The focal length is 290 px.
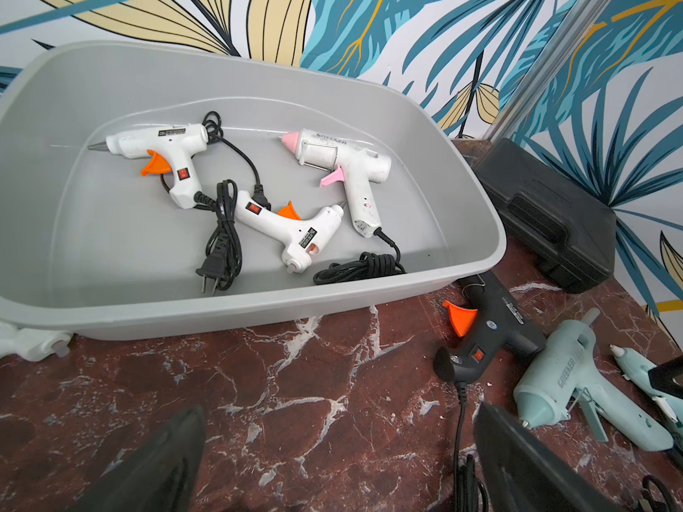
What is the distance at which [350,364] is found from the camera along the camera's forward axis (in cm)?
28.7

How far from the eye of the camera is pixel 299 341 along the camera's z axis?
284mm

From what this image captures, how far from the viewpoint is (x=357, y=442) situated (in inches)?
9.87

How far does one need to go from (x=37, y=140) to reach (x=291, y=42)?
0.996 feet

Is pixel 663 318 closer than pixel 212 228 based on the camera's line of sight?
No

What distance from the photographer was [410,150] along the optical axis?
460 mm

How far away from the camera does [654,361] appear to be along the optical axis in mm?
416

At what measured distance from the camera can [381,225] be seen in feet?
1.312

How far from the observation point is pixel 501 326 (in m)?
0.329

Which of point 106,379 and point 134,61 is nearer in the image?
point 106,379

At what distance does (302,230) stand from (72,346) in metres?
0.219

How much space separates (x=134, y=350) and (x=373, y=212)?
0.915 ft

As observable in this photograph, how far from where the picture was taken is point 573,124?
570 mm

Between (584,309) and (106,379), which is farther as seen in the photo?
(584,309)

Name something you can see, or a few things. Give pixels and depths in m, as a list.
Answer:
- orange-trigger glue gun (153, 146): 0.314 m
- storage box (196, 310): 0.181 m
- pink-trigger glue gun (356, 178): 0.396 m
- twin glue gun (298, 231): 0.321 m

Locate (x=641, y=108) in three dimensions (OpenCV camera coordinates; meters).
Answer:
(0.500, -0.231, 0.479)

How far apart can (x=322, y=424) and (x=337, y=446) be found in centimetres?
2.0

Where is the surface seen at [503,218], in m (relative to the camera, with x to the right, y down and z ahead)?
(0.247, -0.053, 0.439)
